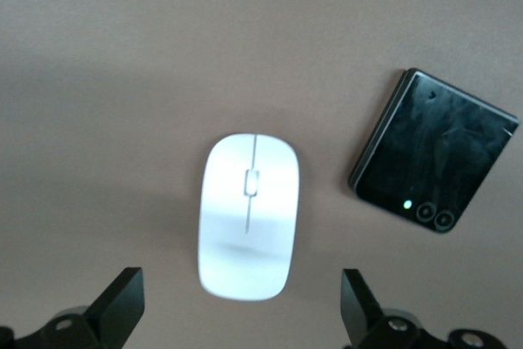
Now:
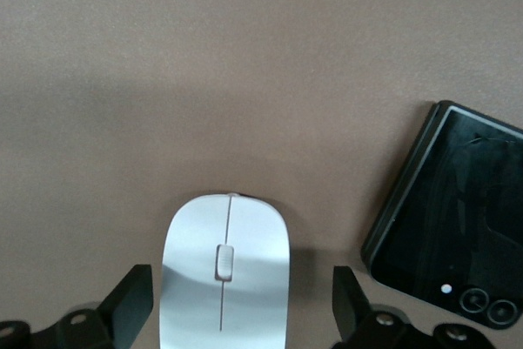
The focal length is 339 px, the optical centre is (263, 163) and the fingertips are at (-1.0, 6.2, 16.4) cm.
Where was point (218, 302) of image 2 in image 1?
[246, 211]
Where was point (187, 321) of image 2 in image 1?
[221, 226]
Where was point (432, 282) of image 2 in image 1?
[399, 199]
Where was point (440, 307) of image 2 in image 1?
[403, 216]
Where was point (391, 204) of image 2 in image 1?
[372, 142]
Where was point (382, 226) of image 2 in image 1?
[365, 158]
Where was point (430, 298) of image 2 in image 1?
[396, 211]
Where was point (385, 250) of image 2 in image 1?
[367, 175]
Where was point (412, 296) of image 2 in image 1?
[385, 209]
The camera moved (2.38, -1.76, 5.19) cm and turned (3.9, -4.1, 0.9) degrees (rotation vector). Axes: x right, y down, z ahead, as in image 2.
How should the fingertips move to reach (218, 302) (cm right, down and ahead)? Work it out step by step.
Match in image 1: (246, 211)
Lens distortion: small
Corrected for the turn = (246, 211) rotated by (-3.9, 4.1, -0.9) degrees = (271, 235)
Shift in y = 235 - 302 = -67 px
Pixels from centre = 235 - 163 = 72 px
Depth = (focal length × move down - pixels from centre × move ahead) / shift = (339 × (-1.76) - 72 × 5.19) / (-67) = (-596.64 - 373.68) / (-67) = -970.32 / (-67) = 14.5 cm
Right of the camera = (x - centre x) × depth / focal length = (218 - 263) × 14.5 / 339 = -1.9 cm
Down from the camera = (y - centre y) × depth / focal length = (302 - 163) × 14.5 / 339 = 5.9 cm
From the fingertips = (right, down, depth) - fingertips = (-1.9, 5.9, 14.5) - (-1.0, 6.2, 16.4) = (-0.9, -0.3, -1.9) cm
If I closed now, would that point be between the fingertips? yes
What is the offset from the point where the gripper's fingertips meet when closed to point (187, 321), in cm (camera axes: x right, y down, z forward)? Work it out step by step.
Match in image 1: (221, 226)
Lens distortion: small
Corrected for the turn = (221, 226) rotated by (-3.9, 4.1, -0.9) degrees = (246, 250)
Shift in y = 250 - 321 = -71 px
Pixels from centre = 250 - 163 = 87 px
Depth = (focal length × move down - pixels from centre × move ahead) / shift = (339 × (-1.76) - 87 × 5.19) / (-71) = (-596.64 - 451.53) / (-71) = -1048.17 / (-71) = 14.8 cm
Right of the camera = (x - centre x) × depth / focal length = (187 - 263) × 14.8 / 339 = -3.3 cm
Down from the camera = (y - centre y) × depth / focal length = (321 - 163) × 14.8 / 339 = 6.9 cm
From the fingertips = (right, down, depth) - fingertips = (-3.3, 6.9, 14.8) - (-1.0, 6.2, 16.4) = (-2.3, 0.7, -1.6) cm
If I closed now, would that point be between the fingertips? maybe
